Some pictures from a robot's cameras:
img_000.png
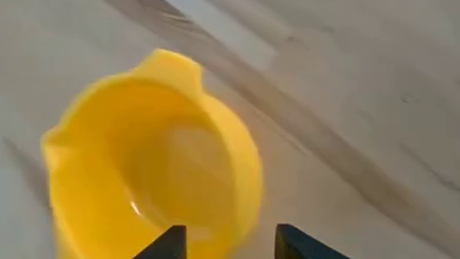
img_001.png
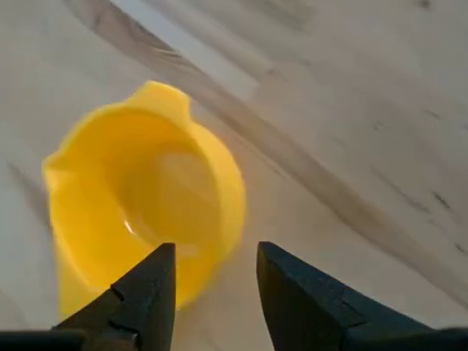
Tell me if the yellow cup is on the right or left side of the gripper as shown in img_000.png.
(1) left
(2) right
(1) left
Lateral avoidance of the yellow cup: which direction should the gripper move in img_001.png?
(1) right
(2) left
(1) right
